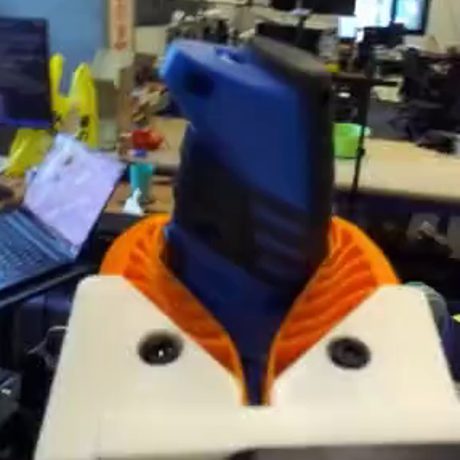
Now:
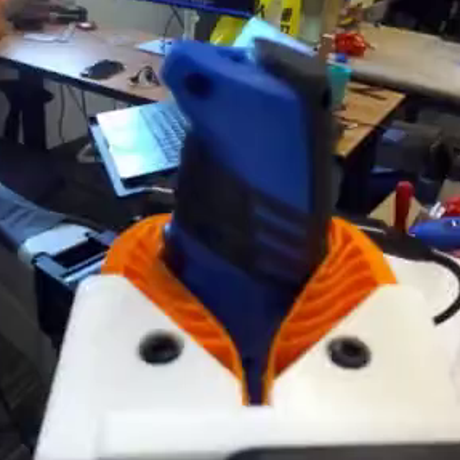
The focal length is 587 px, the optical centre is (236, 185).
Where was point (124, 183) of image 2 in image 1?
out of view
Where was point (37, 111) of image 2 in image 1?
out of view
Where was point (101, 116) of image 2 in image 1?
out of view
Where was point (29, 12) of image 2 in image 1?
out of view
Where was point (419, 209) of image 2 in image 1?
hidden
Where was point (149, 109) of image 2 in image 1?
out of view
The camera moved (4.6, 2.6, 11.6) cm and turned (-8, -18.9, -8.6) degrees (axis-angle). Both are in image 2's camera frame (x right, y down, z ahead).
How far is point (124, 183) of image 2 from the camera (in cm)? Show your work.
In image 1: out of view, so can't triangulate
Depth by eye ≈ 96.4 cm
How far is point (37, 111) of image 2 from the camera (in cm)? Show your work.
In image 1: out of view, so can't triangulate
Depth by eye ≈ 210.2 cm
